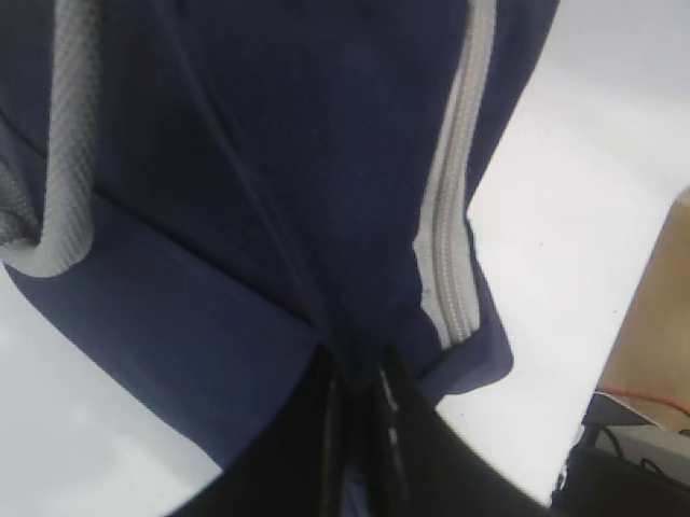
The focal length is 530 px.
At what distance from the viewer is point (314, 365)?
0.10m

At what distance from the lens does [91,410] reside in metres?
0.26

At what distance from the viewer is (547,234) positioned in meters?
0.31

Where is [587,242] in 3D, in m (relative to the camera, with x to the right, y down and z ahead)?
(0.139, 0.001, 0.308)

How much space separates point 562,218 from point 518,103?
0.08 meters

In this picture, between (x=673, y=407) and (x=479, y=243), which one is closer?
(x=479, y=243)

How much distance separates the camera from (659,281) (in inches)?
43.06

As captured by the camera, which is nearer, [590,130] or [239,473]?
[239,473]

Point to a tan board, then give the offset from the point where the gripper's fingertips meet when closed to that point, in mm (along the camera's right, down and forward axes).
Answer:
(653,313), offset (615, 116, 952)

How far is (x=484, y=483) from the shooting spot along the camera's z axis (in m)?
0.07

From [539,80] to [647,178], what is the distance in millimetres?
90

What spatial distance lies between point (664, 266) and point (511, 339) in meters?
1.00

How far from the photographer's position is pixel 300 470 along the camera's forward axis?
2.80 inches

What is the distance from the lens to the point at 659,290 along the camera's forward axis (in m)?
1.09

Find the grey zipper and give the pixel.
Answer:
[453, 215]

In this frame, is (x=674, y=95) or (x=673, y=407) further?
(x=673, y=407)

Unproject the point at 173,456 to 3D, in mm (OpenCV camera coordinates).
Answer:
(-83, 104, 259)

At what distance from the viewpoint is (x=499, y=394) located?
0.28 meters

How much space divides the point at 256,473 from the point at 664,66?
0.39 m
